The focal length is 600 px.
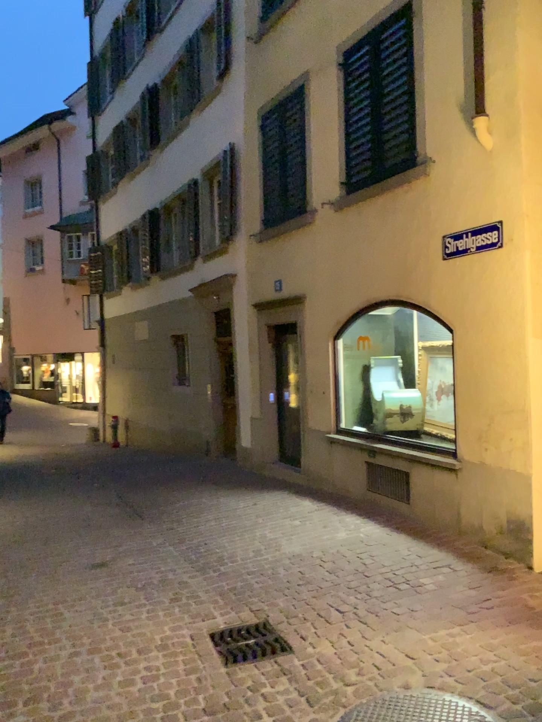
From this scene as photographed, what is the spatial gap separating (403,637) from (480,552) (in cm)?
162

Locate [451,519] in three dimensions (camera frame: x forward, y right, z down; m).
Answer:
(4.93, 1.50, 1.37)

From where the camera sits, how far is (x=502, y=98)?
14.8 ft

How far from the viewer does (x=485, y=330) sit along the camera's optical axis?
15.4 feet

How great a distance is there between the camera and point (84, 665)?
316 centimetres

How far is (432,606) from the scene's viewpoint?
12.1 ft

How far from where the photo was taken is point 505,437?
459 centimetres

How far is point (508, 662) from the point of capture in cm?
296

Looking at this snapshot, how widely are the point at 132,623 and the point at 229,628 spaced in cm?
61

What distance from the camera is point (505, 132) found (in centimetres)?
451

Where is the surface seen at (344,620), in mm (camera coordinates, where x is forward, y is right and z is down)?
(3564, 445, 1595)

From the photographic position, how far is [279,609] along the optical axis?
381 cm

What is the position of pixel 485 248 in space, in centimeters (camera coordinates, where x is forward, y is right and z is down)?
(465, 168, -82)

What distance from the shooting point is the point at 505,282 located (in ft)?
15.0
